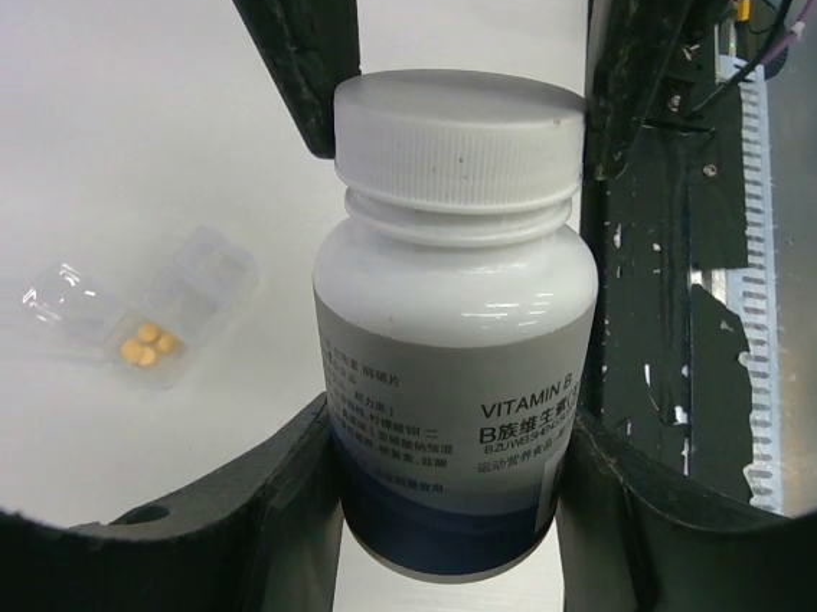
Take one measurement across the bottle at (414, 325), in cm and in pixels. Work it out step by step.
True span ~ 4.6 cm
Opposite edges: (319, 325), (591, 325)
Apparent span = 591 - 319 = 272 px
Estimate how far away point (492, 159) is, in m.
0.07
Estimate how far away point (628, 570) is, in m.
0.08
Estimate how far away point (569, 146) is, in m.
0.08
